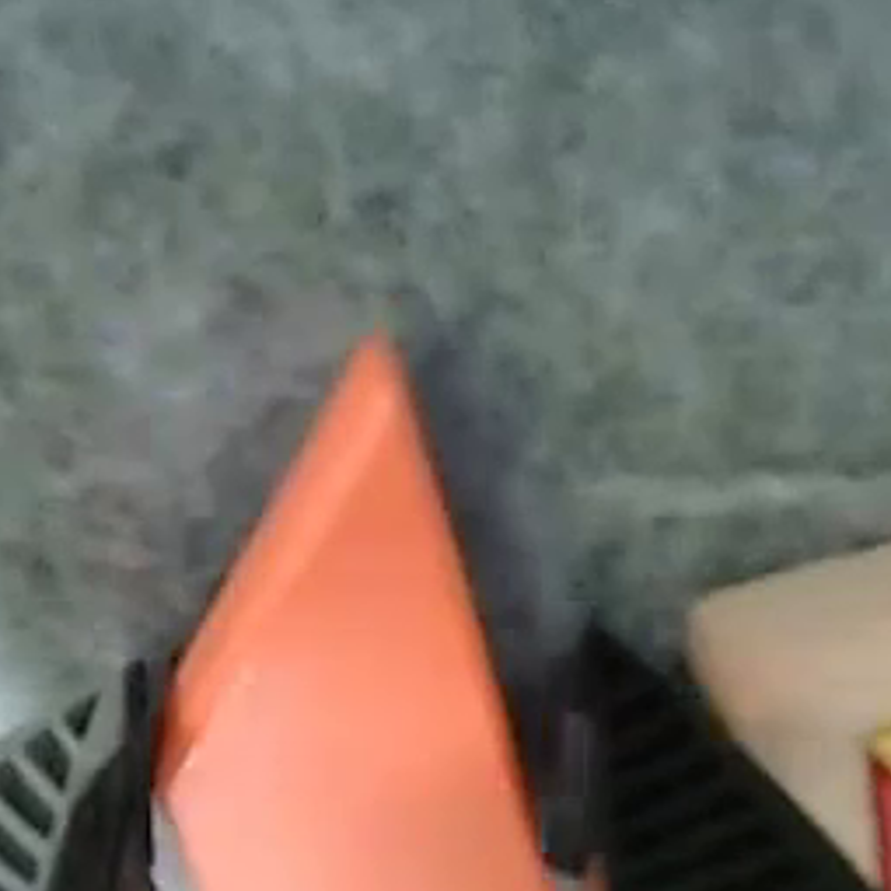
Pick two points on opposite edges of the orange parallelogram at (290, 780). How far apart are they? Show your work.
Real size ~ 2.4 cm
Endpoints: (168, 817), (506, 717)
Size in the image = sqrt((506 - 168)**2 + (817 - 717)**2) = 352 px
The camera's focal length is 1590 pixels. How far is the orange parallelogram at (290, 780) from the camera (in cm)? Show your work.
Depth = focal length * real size / size in the image = 1590 * 2.4 / 352 = 10.8 cm
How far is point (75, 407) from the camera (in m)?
0.10
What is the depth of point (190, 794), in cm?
10.6
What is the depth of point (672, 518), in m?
0.11
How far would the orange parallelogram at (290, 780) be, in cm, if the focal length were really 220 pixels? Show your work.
Depth = focal length * real size / size in the image = 220 * 2.4 / 352 = 1.5 cm
